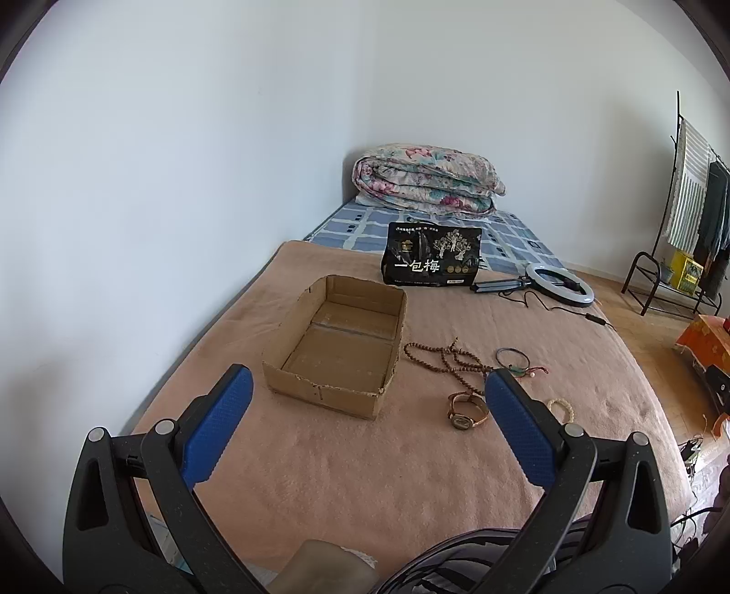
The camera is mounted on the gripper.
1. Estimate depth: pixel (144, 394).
Approx. 31.6 cm
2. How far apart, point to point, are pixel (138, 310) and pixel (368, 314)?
Approx. 41.1 cm
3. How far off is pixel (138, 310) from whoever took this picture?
Approx. 30.8 cm
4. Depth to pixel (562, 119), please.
Approx. 125.5 cm
